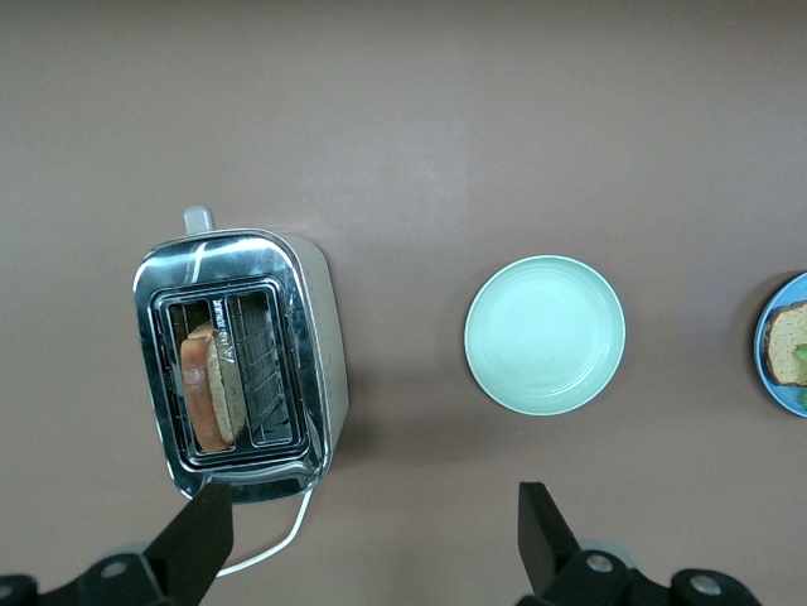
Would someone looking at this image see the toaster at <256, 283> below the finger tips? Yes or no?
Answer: No
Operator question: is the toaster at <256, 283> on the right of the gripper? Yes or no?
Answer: No
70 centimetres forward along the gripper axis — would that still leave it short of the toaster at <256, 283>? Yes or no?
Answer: No
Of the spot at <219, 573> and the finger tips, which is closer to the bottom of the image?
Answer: The spot at <219, 573>
